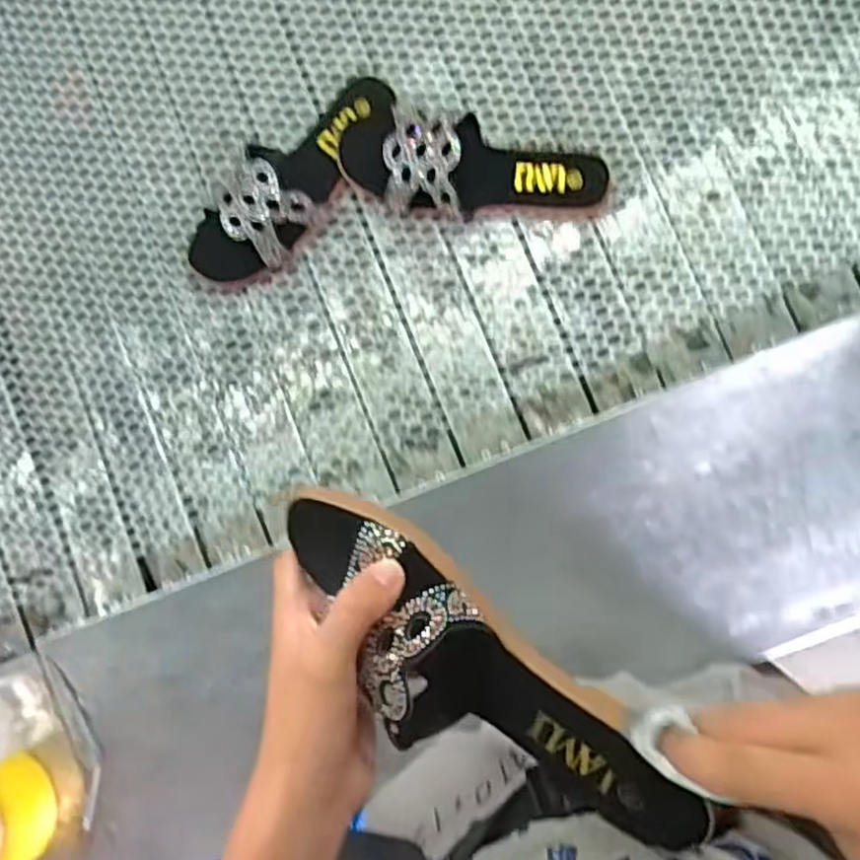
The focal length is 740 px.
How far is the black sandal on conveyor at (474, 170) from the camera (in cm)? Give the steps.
Endpoints: (339, 158), (610, 176)
Physical size ≈ 24.7 cm
Apparent size = √((610 - 339)² + (176 - 158)²) = 272 px
Depth = focal length · physical size / apparent size = 740 · 24.7 / 272 = 67.2 cm
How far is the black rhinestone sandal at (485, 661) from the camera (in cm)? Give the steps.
Endpoints: (290, 504), (688, 848)
Physical size ≈ 26.0 cm
Apparent size = √((688 - 290)² + (848 - 504)²) = 526 px
Depth = focal length · physical size / apparent size = 740 · 26.0 / 526 = 36.6 cm
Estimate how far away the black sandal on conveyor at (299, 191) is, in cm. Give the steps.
Endpoints: (360, 77), (219, 286)
Physical size ≈ 23.3 cm
Apparent size = √((360 - 219)² + (286 - 77)²) = 252 px
Depth = focal length · physical size / apparent size = 740 · 23.3 / 252 = 68.4 cm
